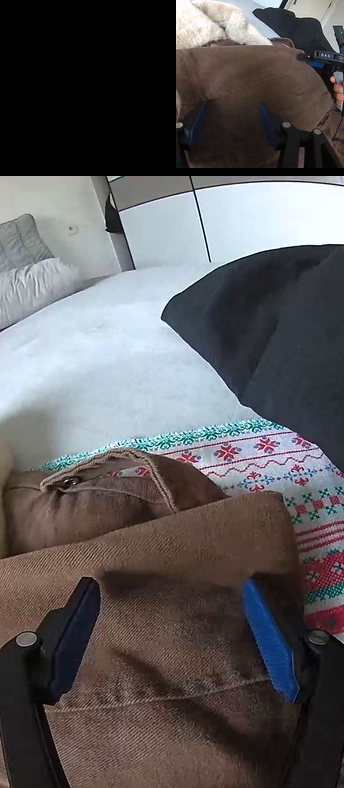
[INFO] depth at the spot at pixel column 229, row 108: 12.6 cm
[INFO] foreground pick, the spot at pixel column 203, row 135 vs the spot at pixel column 258, row 145: the spot at pixel column 203, row 135
[INFO] the spot at pixel column 234, row 134 depth: 12.0 cm
[INFO] the spot at pixel column 216, row 130 depth from viewpoint: 11.1 cm
